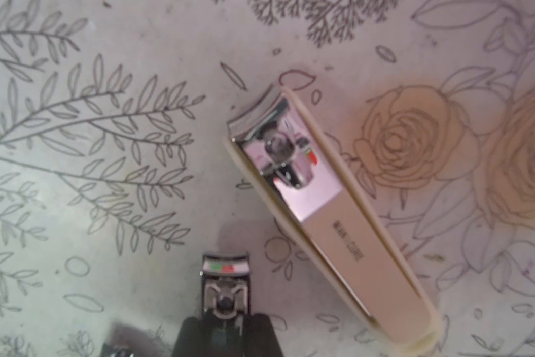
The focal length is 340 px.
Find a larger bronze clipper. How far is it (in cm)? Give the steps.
Pixel: (328, 210)
Endpoints: (303, 249), (370, 203)
Size in pixels = sqrt((370 - 303)^2 + (249 - 203)^2) = 81 px
Actual size ≈ 1.9 cm
Distance = focal length * actual size / size in pixels = 340 * 1.9 / 81 = 8.0 cm
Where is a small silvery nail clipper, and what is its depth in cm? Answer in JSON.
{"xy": [224, 283], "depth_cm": 9.4}
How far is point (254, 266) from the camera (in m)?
0.10
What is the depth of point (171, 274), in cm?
9.7
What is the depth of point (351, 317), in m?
0.10
